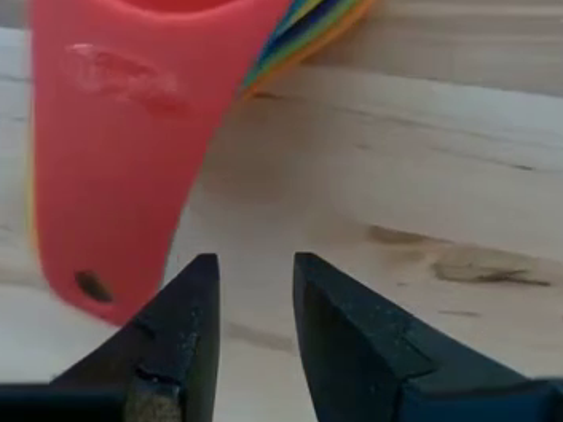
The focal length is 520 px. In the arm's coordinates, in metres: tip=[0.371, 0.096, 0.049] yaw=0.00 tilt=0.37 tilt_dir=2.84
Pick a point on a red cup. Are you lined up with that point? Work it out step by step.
Red cup: at (169, 27)
Going straight down, the gripper lands at: (313, 204)
Error right in the image ≈ -0.016 m
Error up in the image ≈ 0.050 m
Image right, in the arm's axes = (cos(yaw), sin(yaw)) = (cos(0.00), sin(0.00)) = (1.000, 0.000)
Image up, in the arm's axes = (-sin(yaw), cos(yaw)) = (0.000, 1.000)
Move = error right × image right + error up × image up = -0.016 × (1.000, 0.000) + 0.050 × (0.000, 1.000) = (-0.016, 0.050) m
New position = tip + move = (0.371, 0.096) + (-0.016, 0.050) = (0.355, 0.146) m
Distance to move = √((-0.016)² + 0.050²) = 0.052 m
Lined up (within 0.02 m)? 0.052 ≥ 0.02, so no
